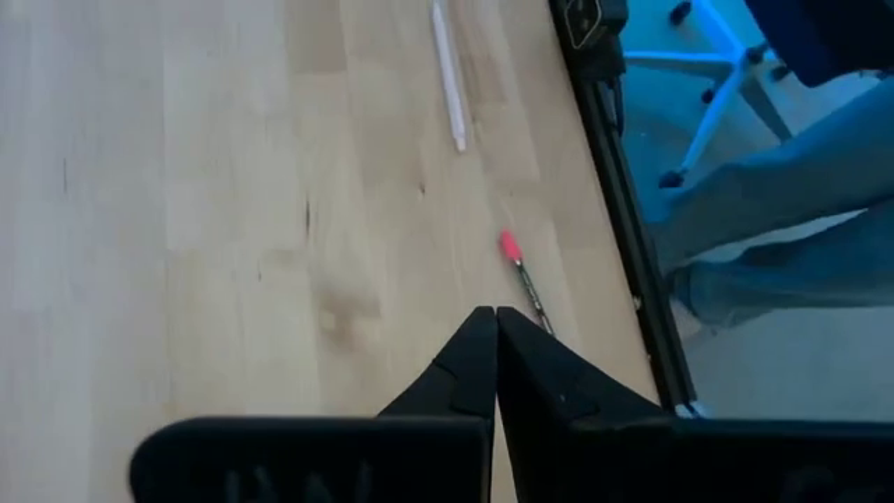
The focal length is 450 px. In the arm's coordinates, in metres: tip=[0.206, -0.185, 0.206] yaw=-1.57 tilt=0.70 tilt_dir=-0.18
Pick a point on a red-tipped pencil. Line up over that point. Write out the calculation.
Red-tipped pencil: at (510, 246)
Spot straight below the gripper: (419, 386)
Gap right in the picture: about 0.065 m
Gap up in the picture: about 0.101 m
Picture right, in the arm's axes = (cos(yaw), sin(yaw)) = (cos(-1.57), sin(-1.57)) = (0.001, -1.000)
Picture up, in the arm's axes = (-sin(yaw), cos(yaw)) = (1.000, 0.001)
Move = gap right * picture right + gap up * picture up = 0.065 * (0.001, -1.000) + 0.101 * (1.000, 0.001) = (0.101, -0.065) m
Target = tip + move = (0.206, -0.185) + (0.101, -0.065) = (0.307, -0.250) m
Distance to move = sqrt(0.101^2 + (-0.065)^2) = 0.120 m
Already lined up (within 0.02 m)? 0.120 >= 0.02, so no
